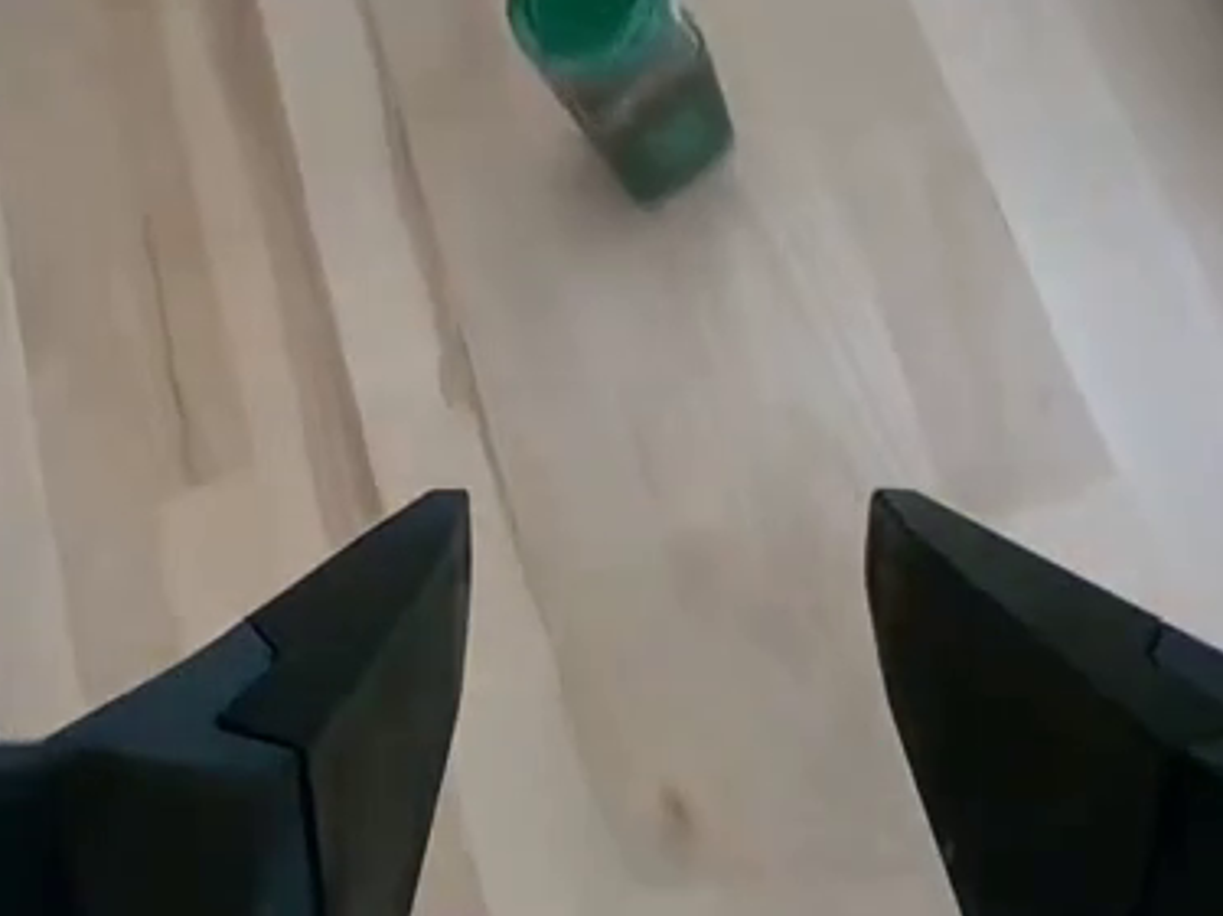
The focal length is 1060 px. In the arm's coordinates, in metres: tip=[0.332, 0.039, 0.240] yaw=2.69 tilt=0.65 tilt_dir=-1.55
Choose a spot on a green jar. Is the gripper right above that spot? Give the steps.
Green jar: at (604, 27)
Where the gripper would land: (851, 553)
Gap right in the picture ≈ -0.048 m
Gap up in the picture ≈ 0.135 m
Picture right, in the arm's axes = (cos(yaw), sin(yaw)) = (cos(2.69), sin(2.69)) = (-0.900, 0.436)
Picture up, in the arm's axes = (-sin(yaw), cos(yaw)) = (-0.436, -0.900)
Move = gap right × picture right + gap up × picture up = -0.048 × (-0.900, 0.436) + 0.135 × (-0.436, -0.900) = (-0.016, -0.142) m
Goal = tip + move = (0.332, 0.039) + (-0.016, -0.142) = (0.316, -0.103) m
Distance to move = √((-0.016)² + (-0.142)²) = 0.143 m
Lined up (within 0.02 m)? 0.143 ≥ 0.02, so no
